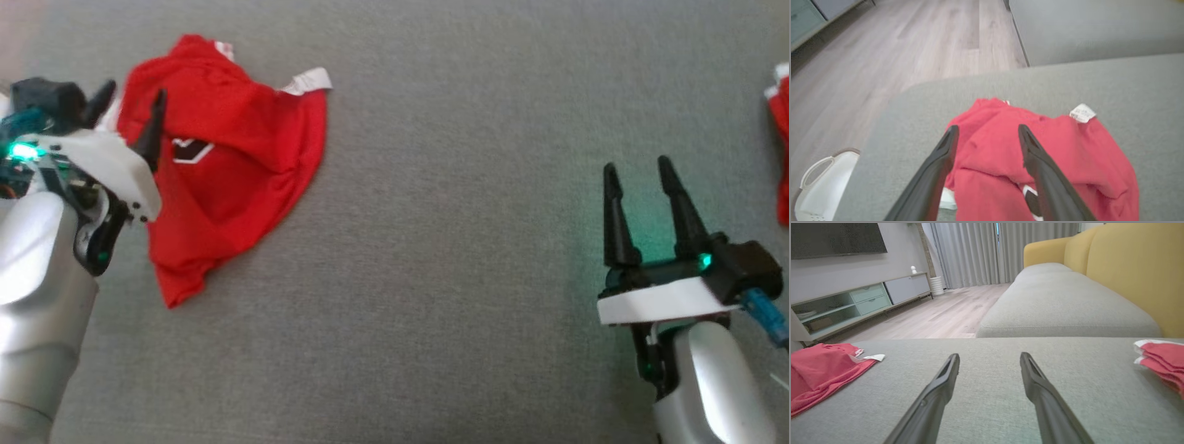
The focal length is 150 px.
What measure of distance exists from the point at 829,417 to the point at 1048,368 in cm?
32.1

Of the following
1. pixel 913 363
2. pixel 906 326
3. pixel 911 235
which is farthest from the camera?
pixel 911 235

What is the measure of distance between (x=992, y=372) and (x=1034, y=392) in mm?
158

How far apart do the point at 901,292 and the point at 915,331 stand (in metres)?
1.08

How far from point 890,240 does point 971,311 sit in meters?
1.94

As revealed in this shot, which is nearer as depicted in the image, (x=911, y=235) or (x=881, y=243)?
(x=881, y=243)

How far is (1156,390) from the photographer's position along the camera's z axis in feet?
0.55

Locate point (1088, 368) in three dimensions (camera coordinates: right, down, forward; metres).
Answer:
(0.147, 0.033, 0.220)

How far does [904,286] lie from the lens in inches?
88.76

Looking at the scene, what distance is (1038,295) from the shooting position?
2.077ft

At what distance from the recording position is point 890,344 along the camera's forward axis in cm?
40.7

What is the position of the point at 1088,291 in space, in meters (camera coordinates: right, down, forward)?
(0.422, -0.230, 0.626)

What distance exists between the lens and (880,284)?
6.247 feet

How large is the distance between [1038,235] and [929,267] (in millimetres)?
2190

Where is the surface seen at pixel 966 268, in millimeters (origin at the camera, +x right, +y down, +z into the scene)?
(-502, -1791, 3453)

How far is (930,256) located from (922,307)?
1296 millimetres

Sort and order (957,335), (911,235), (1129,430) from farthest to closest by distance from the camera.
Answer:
(911,235)
(957,335)
(1129,430)

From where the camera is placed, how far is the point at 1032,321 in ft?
1.60

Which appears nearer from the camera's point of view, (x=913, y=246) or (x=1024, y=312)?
(x=1024, y=312)

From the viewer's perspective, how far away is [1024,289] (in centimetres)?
80.1

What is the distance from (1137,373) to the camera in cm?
19.7

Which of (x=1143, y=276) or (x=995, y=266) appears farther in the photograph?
(x=995, y=266)

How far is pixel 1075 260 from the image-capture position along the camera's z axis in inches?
56.36
